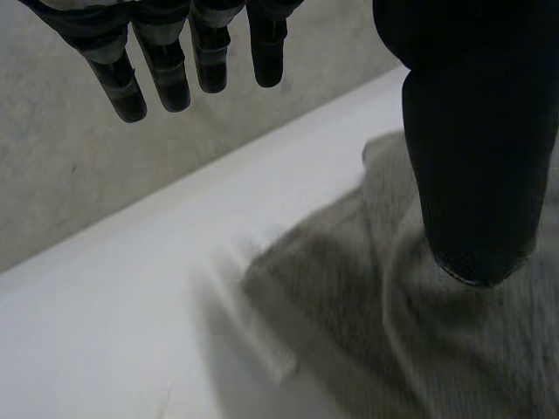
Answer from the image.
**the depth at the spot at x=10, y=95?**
52.1 centimetres.

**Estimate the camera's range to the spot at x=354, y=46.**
73.3 centimetres.

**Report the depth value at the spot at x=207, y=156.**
66.5 centimetres.

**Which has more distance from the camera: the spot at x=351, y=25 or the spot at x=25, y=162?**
The spot at x=351, y=25.

